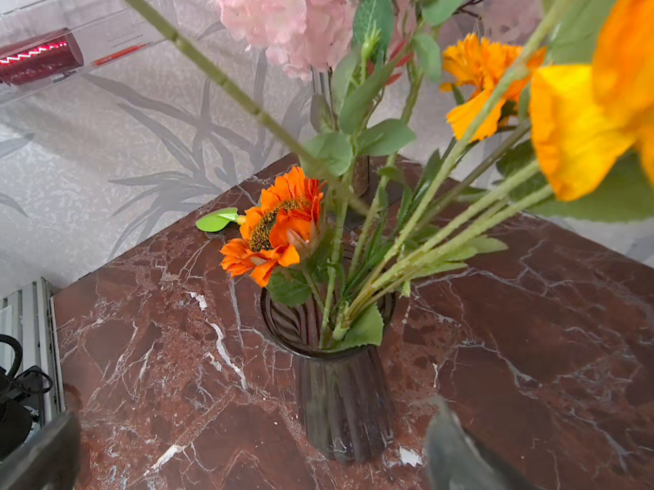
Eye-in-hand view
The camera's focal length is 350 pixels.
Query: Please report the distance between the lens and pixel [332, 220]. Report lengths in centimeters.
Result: 28.3 centimeters
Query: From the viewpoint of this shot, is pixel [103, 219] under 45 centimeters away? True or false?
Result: false
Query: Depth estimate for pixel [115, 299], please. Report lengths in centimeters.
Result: 55.6 centimeters
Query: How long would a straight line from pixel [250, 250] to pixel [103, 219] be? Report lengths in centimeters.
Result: 57.3 centimeters
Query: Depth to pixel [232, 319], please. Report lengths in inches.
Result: 20.1 inches
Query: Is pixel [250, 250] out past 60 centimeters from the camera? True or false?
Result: false
